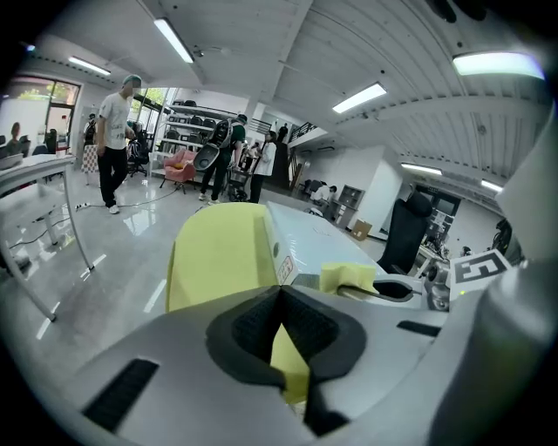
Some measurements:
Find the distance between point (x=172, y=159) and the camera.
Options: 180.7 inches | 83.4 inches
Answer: 83.4 inches
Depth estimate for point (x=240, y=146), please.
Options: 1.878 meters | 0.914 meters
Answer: 1.878 meters
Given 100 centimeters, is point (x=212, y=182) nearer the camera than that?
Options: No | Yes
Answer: No
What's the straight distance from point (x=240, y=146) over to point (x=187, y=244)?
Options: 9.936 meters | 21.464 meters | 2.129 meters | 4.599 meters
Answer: 2.129 meters
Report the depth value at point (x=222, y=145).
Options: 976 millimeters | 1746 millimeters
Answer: 1746 millimeters
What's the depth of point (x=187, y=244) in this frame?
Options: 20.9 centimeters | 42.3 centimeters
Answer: 20.9 centimeters
